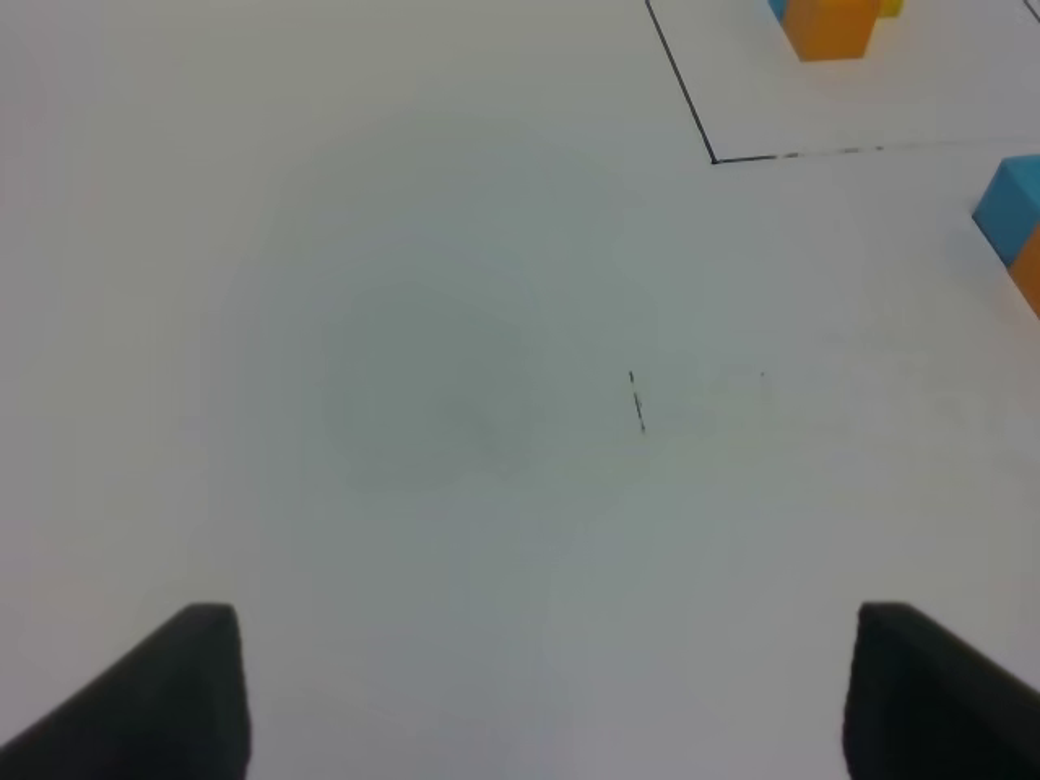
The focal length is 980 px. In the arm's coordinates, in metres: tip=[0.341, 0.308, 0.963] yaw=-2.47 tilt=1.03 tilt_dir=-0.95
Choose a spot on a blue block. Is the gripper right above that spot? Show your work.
Blue block: at (1009, 210)
Going straight down, the gripper lands: below the picture
Offset right in the picture: about 0.251 m
Offset up in the picture: about 0.308 m
Picture right, in the arm's axes = (cos(yaw), sin(yaw)) = (cos(-2.47), sin(-2.47)) = (-0.783, -0.622)
Picture up, in the arm's axes = (-sin(yaw), cos(yaw)) = (0.622, -0.783)
Move = offset right * picture right + offset up * picture up = 0.251 * (-0.783, -0.622) + 0.308 * (0.622, -0.783) = (-0.005, -0.397) m
Target = tip + move = (0.341, 0.308) + (-0.005, -0.397) = (0.336, -0.089) m
Length of the move = sqrt((-0.005)^2 + (-0.397)^2) = 0.397 m
Lined up (within 0.02 m)? 0.397 >= 0.02, so no
